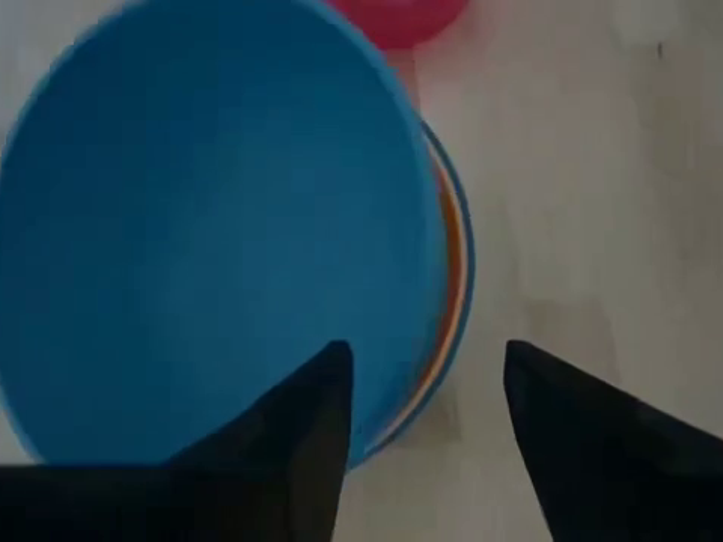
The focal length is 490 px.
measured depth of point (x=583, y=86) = 28.8 cm
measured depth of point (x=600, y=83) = 28.7 cm
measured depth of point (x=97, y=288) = 18.2 cm
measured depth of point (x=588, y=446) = 6.9 cm
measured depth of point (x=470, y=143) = 28.6 cm
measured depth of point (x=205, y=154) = 18.0 cm
